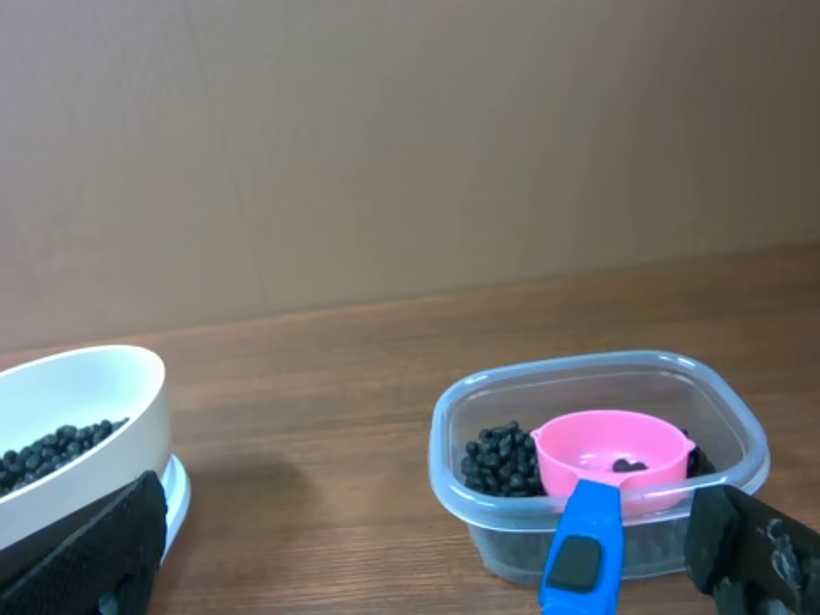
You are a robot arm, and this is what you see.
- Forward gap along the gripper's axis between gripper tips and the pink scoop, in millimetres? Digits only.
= 179
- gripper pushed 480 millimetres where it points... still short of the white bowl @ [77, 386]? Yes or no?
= no
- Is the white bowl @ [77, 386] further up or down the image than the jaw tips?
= up
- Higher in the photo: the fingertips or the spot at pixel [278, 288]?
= the spot at pixel [278, 288]
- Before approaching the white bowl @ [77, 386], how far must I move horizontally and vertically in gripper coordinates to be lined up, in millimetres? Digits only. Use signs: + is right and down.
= (-253, 141)
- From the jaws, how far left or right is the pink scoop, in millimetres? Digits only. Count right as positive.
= 85
